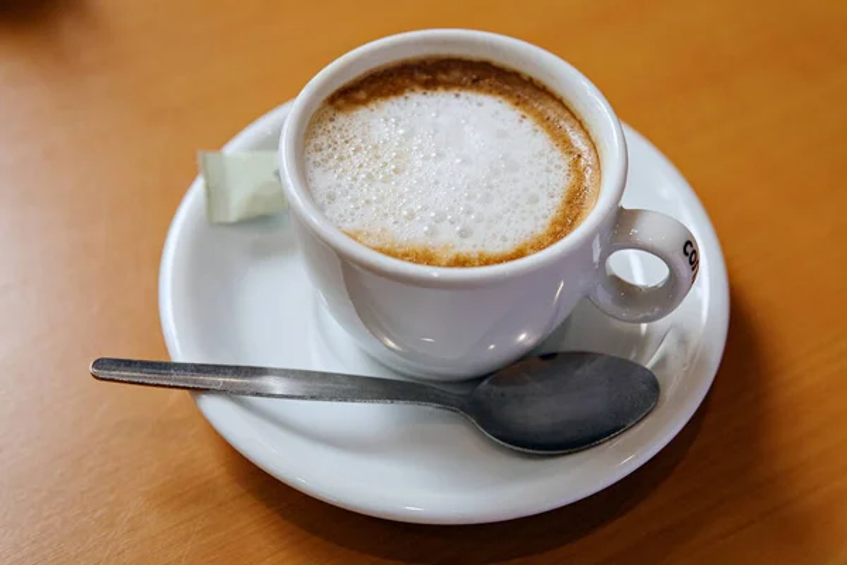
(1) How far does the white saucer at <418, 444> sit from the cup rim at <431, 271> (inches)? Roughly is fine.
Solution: It's about 2in.
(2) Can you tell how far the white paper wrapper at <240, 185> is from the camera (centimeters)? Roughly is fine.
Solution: The white paper wrapper at <240, 185> sits about 35cm away.
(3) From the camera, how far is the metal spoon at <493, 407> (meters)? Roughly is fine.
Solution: Its depth is about 0.30m.
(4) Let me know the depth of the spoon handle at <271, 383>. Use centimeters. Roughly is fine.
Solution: Estimated at 30cm.
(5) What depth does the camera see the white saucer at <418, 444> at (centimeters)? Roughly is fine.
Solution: 30cm from the camera.
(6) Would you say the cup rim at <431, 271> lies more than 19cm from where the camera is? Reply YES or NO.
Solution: YES
